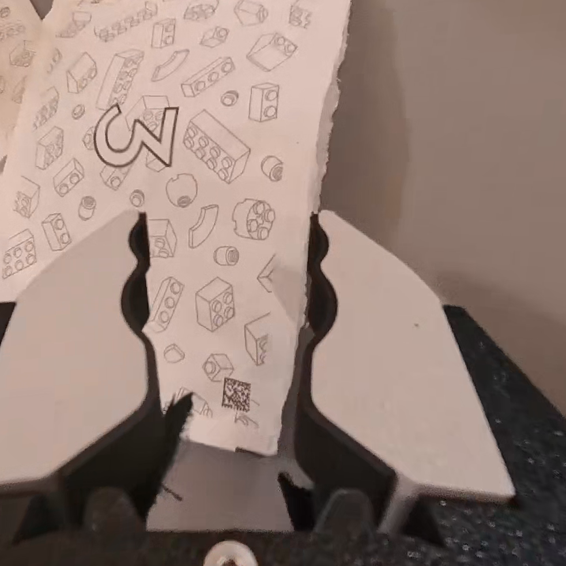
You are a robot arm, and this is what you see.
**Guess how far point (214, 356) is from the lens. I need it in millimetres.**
Its depth is about 177 millimetres.

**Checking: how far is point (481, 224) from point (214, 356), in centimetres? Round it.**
Just about 11 centimetres.

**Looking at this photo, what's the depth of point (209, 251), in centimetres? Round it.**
About 18 centimetres from the camera.

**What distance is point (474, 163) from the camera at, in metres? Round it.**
About 0.18 metres.

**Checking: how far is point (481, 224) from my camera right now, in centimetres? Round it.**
Around 18 centimetres.

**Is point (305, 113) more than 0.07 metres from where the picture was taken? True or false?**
True

